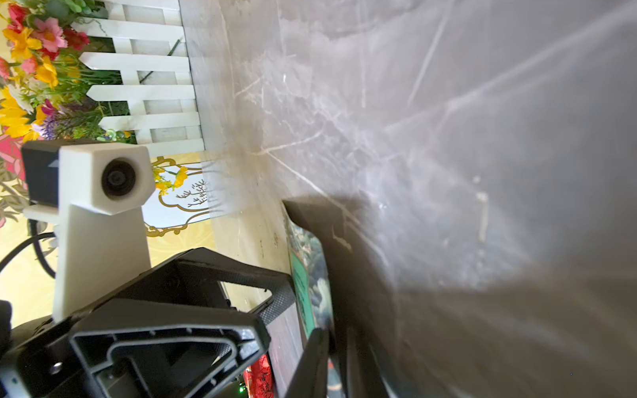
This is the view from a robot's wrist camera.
- Guess how far the spot at pixel (377, 238) is from the lens. No need to be exact.
- 85 millimetres
- Let me know the depth of the spot at pixel (313, 386). No need to be exact.
- 70 millimetres
- Say the depth of the spot at pixel (288, 15). No need to be exact.
- 108 millimetres
- Compared with the spot at pixel (197, 303), is the spot at pixel (435, 319) closer to the camera?
- yes
